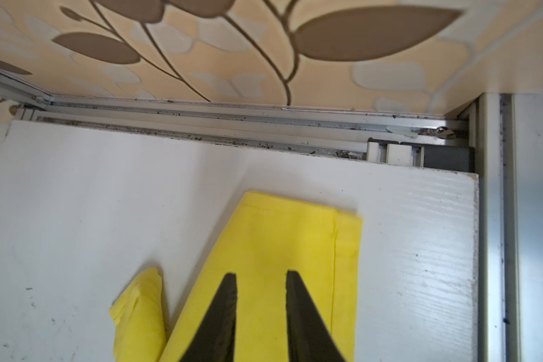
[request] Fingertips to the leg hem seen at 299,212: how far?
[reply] 0.140 metres
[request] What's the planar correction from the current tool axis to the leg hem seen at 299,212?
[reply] 0.041 metres to the right and 0.062 metres down
